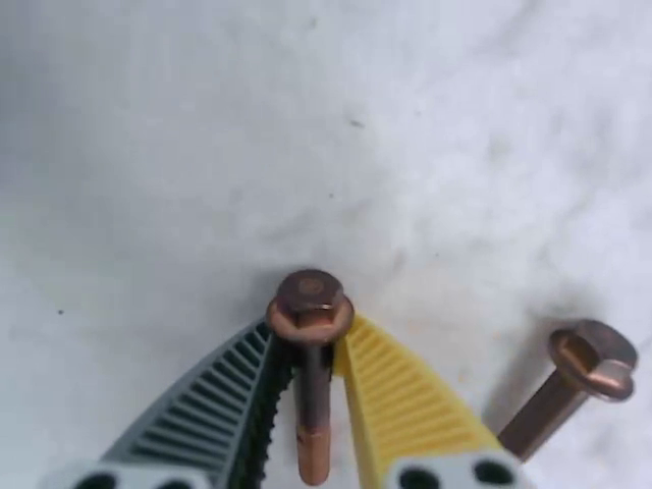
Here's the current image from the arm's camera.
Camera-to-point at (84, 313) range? ~136 millimeters
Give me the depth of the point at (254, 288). ~129 millimeters
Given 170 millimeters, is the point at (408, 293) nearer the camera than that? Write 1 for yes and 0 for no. 1
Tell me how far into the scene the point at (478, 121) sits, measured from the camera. ~105 millimeters
